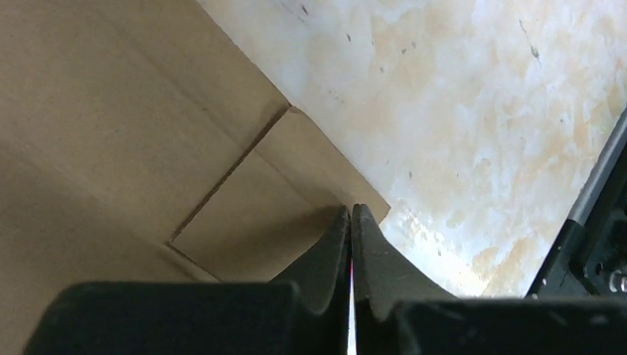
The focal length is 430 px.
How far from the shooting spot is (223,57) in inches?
5.12

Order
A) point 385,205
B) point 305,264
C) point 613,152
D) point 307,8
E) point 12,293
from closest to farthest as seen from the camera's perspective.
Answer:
point 305,264, point 12,293, point 307,8, point 385,205, point 613,152

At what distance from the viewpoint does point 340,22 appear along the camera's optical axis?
0.147 meters

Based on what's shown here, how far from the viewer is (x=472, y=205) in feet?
0.621

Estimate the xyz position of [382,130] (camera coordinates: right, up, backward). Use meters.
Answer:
(0.026, 0.018, -0.161)

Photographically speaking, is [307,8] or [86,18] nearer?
[86,18]

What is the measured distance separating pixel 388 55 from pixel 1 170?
0.400 ft

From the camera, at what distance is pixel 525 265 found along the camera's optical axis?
0.213 m

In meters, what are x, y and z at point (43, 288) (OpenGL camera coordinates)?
(-0.071, -0.029, -0.121)

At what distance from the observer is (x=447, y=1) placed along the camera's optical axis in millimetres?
167

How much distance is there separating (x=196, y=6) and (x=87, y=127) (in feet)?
0.147

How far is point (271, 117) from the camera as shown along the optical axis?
0.459 ft

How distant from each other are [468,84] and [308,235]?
9.4cm

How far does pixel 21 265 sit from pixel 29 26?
0.060 m

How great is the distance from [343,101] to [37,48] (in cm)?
8.9

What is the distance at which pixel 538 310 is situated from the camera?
1.26 inches

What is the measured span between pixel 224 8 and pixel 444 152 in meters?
0.103

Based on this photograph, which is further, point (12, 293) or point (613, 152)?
point (613, 152)

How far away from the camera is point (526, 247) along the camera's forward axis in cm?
21.2

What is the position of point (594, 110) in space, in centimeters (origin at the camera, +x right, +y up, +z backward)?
(15.8, 3.7, -22.5)

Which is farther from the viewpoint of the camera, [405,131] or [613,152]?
[613,152]

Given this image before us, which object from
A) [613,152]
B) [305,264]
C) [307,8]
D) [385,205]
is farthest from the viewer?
[613,152]

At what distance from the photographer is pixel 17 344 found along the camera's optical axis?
4.79 inches
